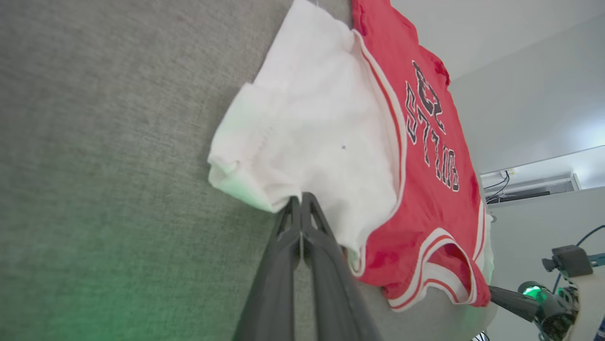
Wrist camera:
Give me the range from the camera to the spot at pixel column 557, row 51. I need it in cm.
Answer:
59 cm
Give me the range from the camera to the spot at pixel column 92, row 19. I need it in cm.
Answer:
8 cm
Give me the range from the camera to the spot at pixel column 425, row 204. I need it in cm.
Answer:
22 cm
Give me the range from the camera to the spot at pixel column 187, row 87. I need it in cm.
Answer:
10 cm
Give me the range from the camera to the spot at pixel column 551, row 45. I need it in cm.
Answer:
57 cm
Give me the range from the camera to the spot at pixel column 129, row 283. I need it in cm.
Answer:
8 cm
